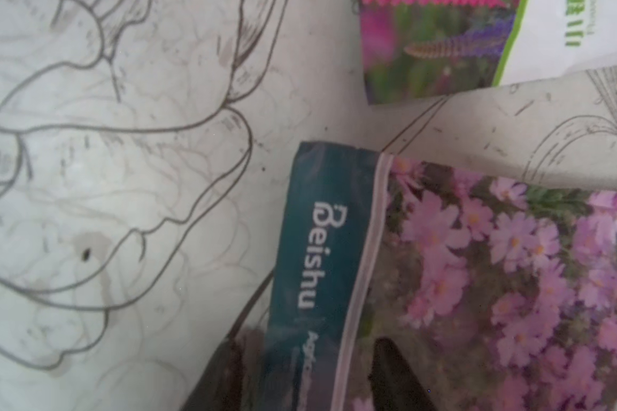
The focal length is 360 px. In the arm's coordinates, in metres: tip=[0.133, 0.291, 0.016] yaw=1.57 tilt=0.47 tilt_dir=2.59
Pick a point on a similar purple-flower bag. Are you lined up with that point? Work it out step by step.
Similar purple-flower bag: pixel (496, 314)
Spot straight below the gripper: (306, 355)
Gap right in the image: about 0.059 m
Gap up in the image: about 0.006 m
Image right, in the arm's axes = (cos(yaw), sin(yaw)) = (cos(1.57), sin(1.57)) = (0.001, 1.000)
Image up, in the arm's axes = (-sin(yaw), cos(yaw)) = (-1.000, 0.001)
Move = gap right * image right + gap up * image up = 0.059 * (0.001, 1.000) + 0.006 * (-1.000, 0.001) = (-0.006, 0.059) m
Target = tip + move = (0.133, 0.291) + (-0.006, 0.059) = (0.127, 0.350) m
Distance to move = sqrt((-0.006)^2 + 0.059^2) = 0.059 m
Lined up (within 0.02 m)? 0.059 >= 0.02, so no
